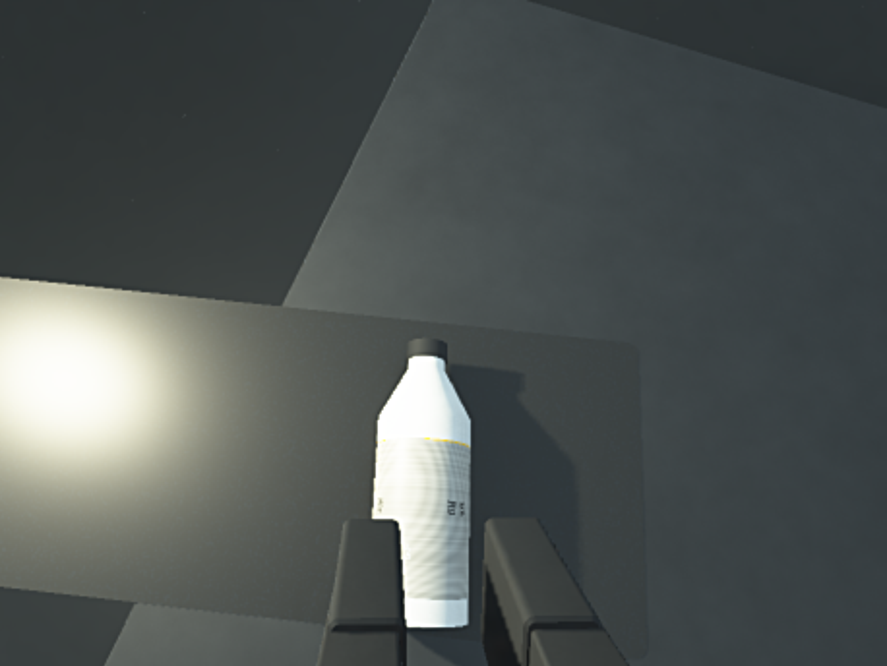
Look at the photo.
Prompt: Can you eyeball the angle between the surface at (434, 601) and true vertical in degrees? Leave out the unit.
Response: 75

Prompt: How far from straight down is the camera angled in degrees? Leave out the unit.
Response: 22

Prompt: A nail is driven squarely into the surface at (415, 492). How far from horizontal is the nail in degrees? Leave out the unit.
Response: 79

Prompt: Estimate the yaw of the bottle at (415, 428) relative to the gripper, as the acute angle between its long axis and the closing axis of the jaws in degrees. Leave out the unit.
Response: 86

